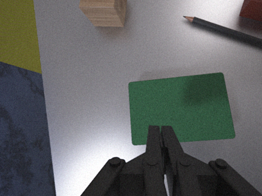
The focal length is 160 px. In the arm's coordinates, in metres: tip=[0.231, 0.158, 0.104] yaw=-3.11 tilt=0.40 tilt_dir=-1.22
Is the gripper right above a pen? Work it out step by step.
Pen: at (241, 35)
Going straight down, the gripper lands at: (161, 129)
Offset right in the image ≈ 0.089 m
Offset up in the image ≈ 0.103 m
Image right, in the arm's axes = (cos(yaw), sin(yaw)) = (cos(-3.11), sin(-3.11)) = (-1.000, -0.032)
Image up, in the arm's axes = (-sin(yaw), cos(yaw)) = (0.032, -1.000)
Move = offset right * image right + offset up * image up = 0.089 * (-1.000, -0.032) + 0.103 * (0.032, -1.000) = (-0.086, -0.106) m
Target = tip + move = (0.231, 0.158) + (-0.086, -0.106) = (0.145, 0.052) m
Length of the move = sqrt((-0.086)^2 + (-0.106)^2) = 0.136 m
Lined up (within 0.02 m)? 0.136 >= 0.02, so no
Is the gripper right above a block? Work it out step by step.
Block: at (103, 0)
Going straight down, the gripper lands at: (161, 129)
Offset right in the image ≈ -0.064 m
Offset up in the image ≈ 0.133 m
Image right, in the arm's axes = (cos(yaw), sin(yaw)) = (cos(-3.11), sin(-3.11)) = (-1.000, -0.032)
Image up, in the arm's axes = (-sin(yaw), cos(yaw)) = (0.032, -1.000)
Move = offset right * image right + offset up * image up = -0.064 * (-1.000, -0.032) + 0.133 * (0.032, -1.000) = (0.068, -0.131) m
Target = tip + move = (0.231, 0.158) + (0.068, -0.131) = (0.299, 0.027) m
Length of the move = sqrt(0.068^2 + (-0.131)^2) = 0.148 m
Lined up (within 0.02 m)? 0.148 >= 0.02, so no
